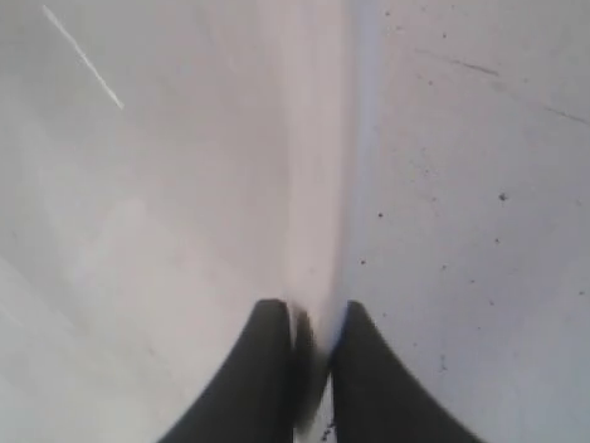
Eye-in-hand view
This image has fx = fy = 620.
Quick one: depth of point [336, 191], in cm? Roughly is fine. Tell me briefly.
It's roughly 17 centimetres from the lens.

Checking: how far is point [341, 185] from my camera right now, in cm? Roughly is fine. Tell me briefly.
About 17 centimetres from the camera.

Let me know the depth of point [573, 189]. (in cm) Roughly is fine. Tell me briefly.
15 centimetres.

